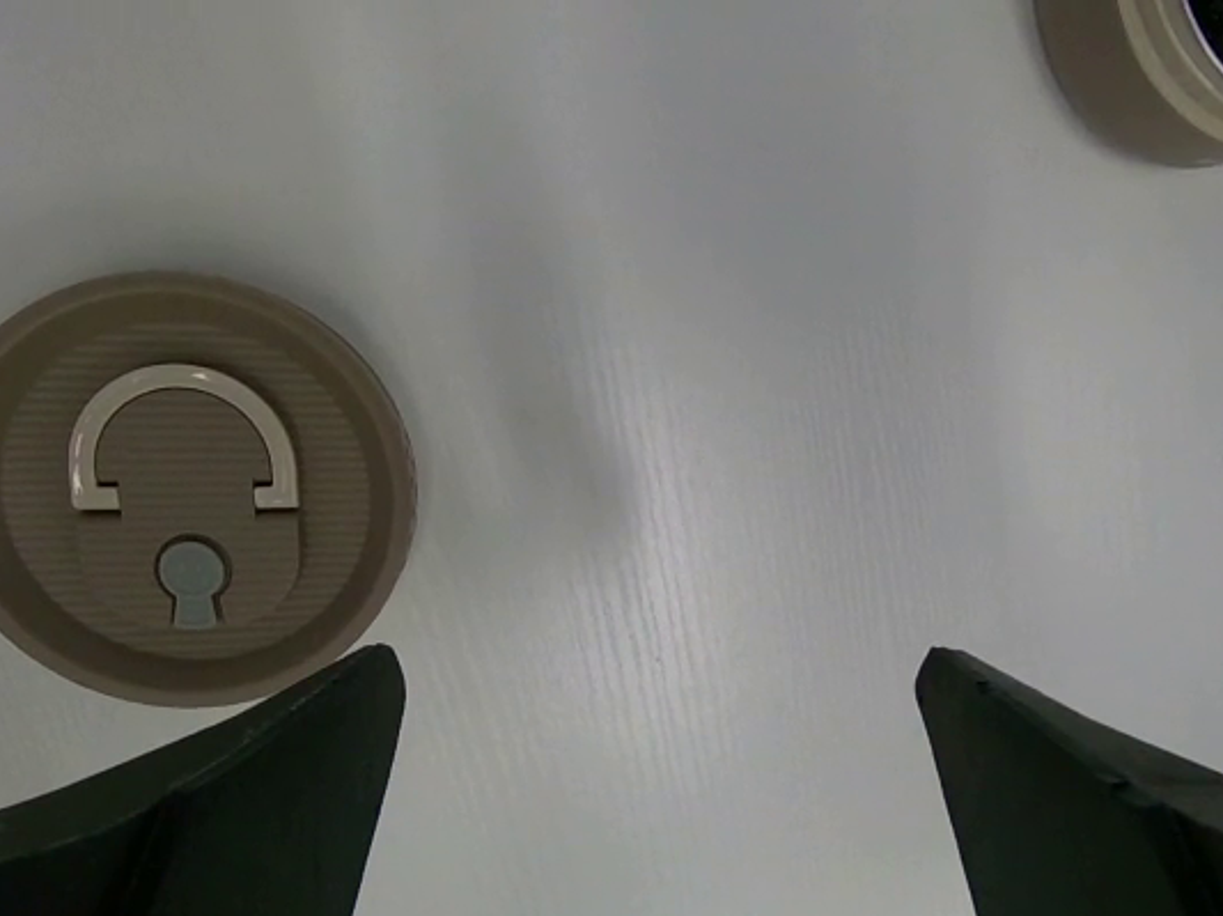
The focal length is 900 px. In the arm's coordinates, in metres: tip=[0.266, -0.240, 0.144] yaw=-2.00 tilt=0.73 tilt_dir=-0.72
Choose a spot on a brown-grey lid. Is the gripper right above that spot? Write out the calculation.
Brown-grey lid: pixel (177, 464)
Spot straight below the gripper: (563, 547)
Offset right in the image ≈ -0.102 m
Offset up in the image ≈ 0.027 m
Image right, in the arm's axes = (cos(yaw), sin(yaw)) = (cos(-2.00), sin(-2.00)) = (-0.416, -0.909)
Image up, in the arm's axes = (-sin(yaw), cos(yaw)) = (0.909, -0.416)
Move = offset right · image right + offset up · image up = -0.102 · (-0.416, -0.909) + 0.027 · (0.909, -0.416) = (0.067, 0.081) m
Goal = tip + move = (0.266, -0.240) + (0.067, 0.081) = (0.333, -0.159) m
Length of the move = √(0.067² + 0.081²) = 0.105 m
Lined up (within 0.02 m)? 0.105 ≥ 0.02, so no
